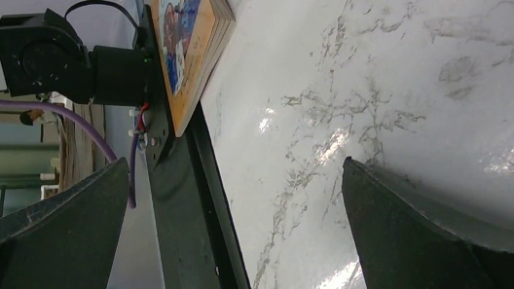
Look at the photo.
aim check on the orange-brown book, tolerance 4.2 cm
no
would 9 cm of forward travel leave the gripper short of the orange-brown book
yes
